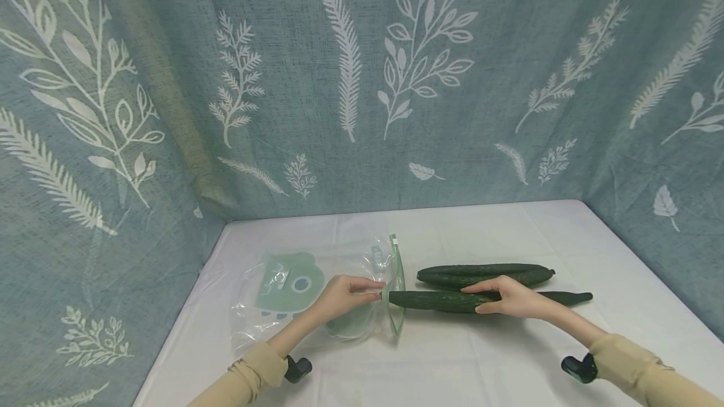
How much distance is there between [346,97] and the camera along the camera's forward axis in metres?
0.526

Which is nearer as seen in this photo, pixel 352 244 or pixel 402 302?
pixel 402 302

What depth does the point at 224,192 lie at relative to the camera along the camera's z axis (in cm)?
67.1

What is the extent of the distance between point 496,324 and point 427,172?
38.5 centimetres

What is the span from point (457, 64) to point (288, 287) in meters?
0.594

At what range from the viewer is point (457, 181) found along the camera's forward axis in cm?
71.7

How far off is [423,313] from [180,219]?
50.4cm

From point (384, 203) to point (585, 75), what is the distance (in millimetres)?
516

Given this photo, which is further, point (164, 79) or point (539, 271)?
point (539, 271)

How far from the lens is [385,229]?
28.83 inches

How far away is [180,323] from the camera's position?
54.3 cm

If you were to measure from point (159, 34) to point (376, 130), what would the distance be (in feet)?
1.309

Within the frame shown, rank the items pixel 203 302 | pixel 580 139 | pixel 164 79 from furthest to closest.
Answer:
pixel 580 139 > pixel 203 302 > pixel 164 79

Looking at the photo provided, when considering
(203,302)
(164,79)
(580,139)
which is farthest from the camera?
(580,139)

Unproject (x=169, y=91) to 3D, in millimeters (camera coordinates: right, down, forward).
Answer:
(-371, -223, 506)

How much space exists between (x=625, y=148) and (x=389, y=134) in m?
0.547

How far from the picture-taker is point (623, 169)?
65.9 centimetres

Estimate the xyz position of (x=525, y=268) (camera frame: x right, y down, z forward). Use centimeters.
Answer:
(31.8, 15.4, 58.8)

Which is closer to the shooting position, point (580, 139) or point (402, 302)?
point (402, 302)

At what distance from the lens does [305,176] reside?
667 mm

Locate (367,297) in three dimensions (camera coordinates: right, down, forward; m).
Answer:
(-0.011, 0.187, 0.495)

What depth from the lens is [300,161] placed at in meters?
0.633

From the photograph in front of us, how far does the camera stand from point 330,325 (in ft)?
1.717
